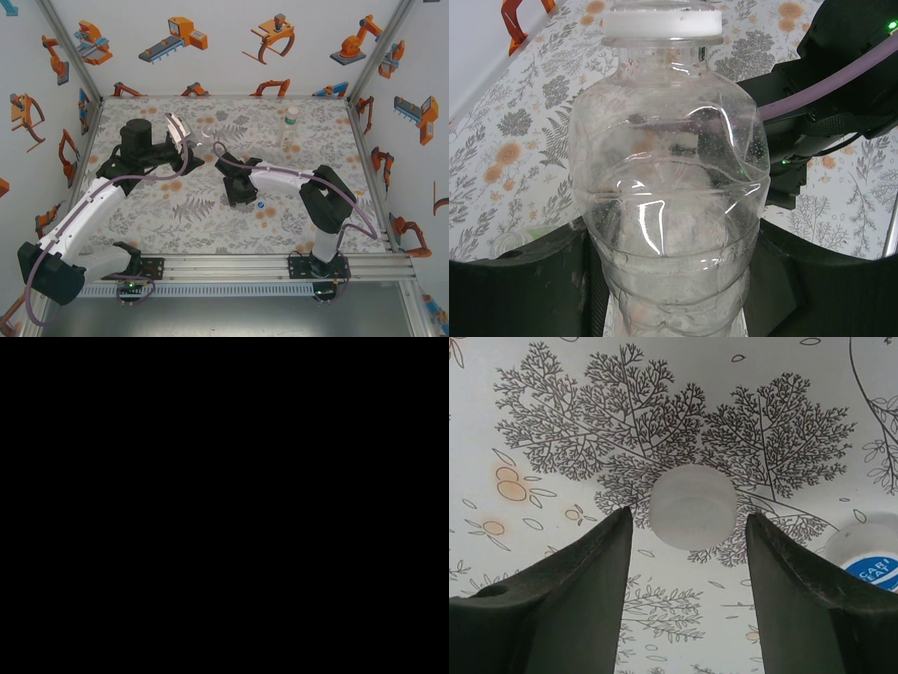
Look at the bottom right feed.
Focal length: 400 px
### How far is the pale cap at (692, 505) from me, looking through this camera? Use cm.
13.7 centimetres from the camera.

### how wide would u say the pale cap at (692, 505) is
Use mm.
Somewhere near 30 millimetres.

